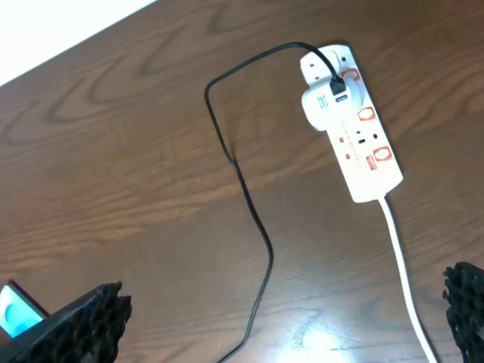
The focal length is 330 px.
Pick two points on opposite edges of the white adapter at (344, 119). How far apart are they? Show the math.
True span: about 19.7 cm
Edges: (317, 56), (377, 197)
Span in pixels = sqrt((377 - 317)^2 + (197 - 56)^2) = 153 px
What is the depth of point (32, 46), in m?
0.544
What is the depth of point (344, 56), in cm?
41.9
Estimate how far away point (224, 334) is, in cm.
45.7
